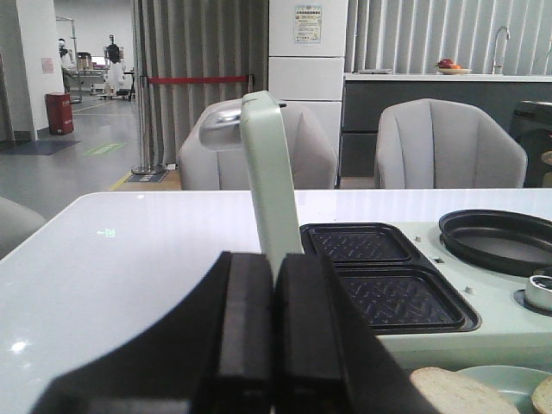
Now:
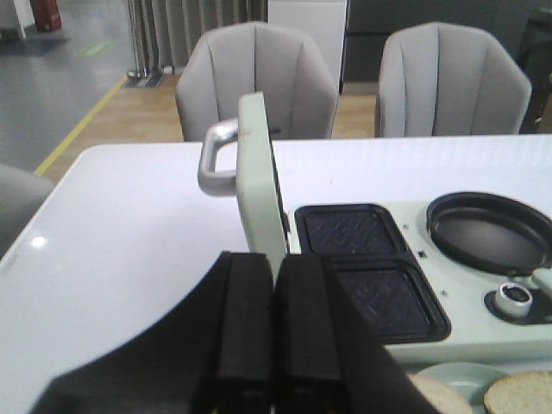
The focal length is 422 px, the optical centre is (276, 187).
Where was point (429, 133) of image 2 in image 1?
hidden
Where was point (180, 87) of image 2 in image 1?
[182, 152]
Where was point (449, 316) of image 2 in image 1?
[477, 310]
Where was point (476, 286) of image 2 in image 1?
[502, 285]
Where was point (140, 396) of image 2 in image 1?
on the gripper
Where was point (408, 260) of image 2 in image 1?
[424, 265]
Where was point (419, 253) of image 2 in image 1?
[435, 259]
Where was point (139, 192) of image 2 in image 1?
[134, 228]
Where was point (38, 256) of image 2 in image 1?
[19, 279]
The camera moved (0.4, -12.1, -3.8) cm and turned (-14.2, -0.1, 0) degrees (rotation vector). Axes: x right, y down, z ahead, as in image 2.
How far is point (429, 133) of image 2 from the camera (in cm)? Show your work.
In image 1: hidden, so can't triangulate
Depth by eye ~ 144.0 cm
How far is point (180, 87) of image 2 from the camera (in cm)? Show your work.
In image 1: (182, 152)
Lens distortion: small
Corrected for the turn = (182, 152) rotated by (14.2, 0.1, 0) degrees = (178, 42)
Disparity in y = 42 - 87 = -45 px
Pixels from centre = 42 - 187 = -145 px
Depth = (focal length * move down - pixels from centre * move ahead) / disparity = (422 * (-12.1) - (-145) * (-3.8)) / (-45) = (-5106.2 - 551) / (-45) = -5657.2 / (-45) = 125.7 cm
